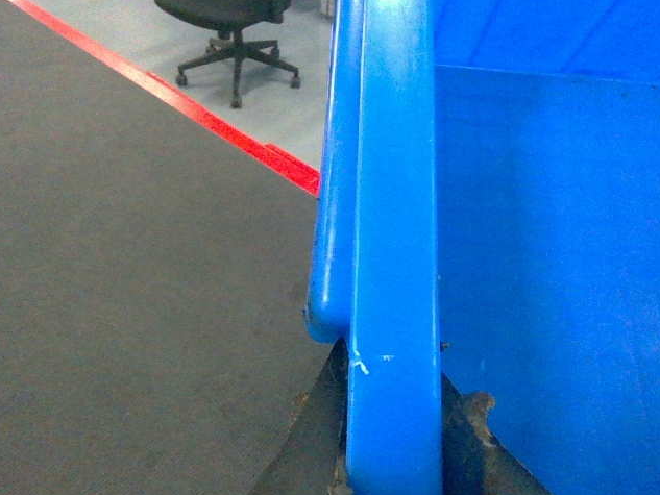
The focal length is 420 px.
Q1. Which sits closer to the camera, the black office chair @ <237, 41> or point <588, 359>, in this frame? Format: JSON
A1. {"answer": "point <588, 359>"}

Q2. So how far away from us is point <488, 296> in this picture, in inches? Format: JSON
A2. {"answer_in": 9.2}

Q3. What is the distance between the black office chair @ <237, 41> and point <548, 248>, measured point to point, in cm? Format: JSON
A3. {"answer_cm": 190.7}

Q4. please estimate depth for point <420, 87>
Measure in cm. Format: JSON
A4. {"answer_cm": 8.1}

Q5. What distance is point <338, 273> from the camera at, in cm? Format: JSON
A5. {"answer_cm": 7.7}

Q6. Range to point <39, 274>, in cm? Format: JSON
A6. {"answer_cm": 39.9}

